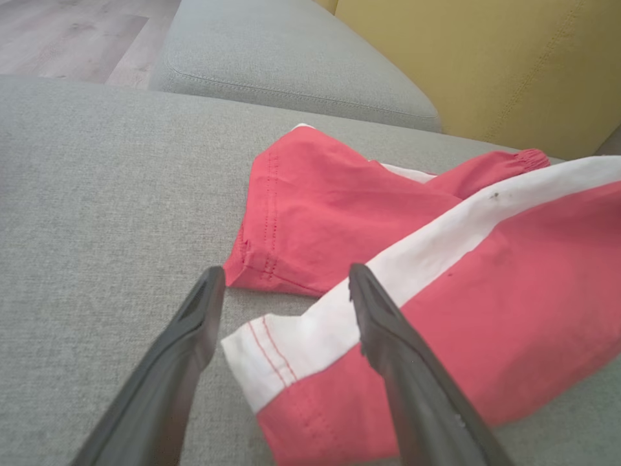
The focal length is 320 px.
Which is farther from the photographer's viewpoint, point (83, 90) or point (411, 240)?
point (83, 90)

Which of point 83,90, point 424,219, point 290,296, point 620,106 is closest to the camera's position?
point 290,296

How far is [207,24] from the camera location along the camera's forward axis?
628 millimetres

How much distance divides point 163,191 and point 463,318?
18.3 cm

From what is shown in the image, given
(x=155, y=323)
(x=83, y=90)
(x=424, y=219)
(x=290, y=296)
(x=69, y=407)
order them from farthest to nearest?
1. (x=83, y=90)
2. (x=424, y=219)
3. (x=290, y=296)
4. (x=155, y=323)
5. (x=69, y=407)

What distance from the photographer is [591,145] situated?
67.6cm

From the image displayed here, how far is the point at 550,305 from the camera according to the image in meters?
0.15

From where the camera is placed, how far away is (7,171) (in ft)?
0.59

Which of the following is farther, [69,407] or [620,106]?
[620,106]

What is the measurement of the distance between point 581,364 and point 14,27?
2080 mm

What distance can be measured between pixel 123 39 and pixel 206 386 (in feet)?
6.17

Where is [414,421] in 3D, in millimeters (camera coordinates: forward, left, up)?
(62, -21, -37)

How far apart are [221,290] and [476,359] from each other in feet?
0.34

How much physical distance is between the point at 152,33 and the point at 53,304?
2.01 metres

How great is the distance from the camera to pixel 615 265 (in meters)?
0.18

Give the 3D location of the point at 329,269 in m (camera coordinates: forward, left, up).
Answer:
(0.173, -0.010, -0.020)

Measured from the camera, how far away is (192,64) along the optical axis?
0.50 meters

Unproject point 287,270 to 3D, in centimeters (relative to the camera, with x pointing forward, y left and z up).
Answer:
(16.4, 1.2, -2.0)

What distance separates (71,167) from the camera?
19.7 centimetres

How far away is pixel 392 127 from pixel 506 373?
0.34 meters

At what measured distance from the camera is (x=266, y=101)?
1.716 ft

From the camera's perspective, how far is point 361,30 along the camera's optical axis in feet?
3.64

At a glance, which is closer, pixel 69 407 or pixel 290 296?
pixel 69 407
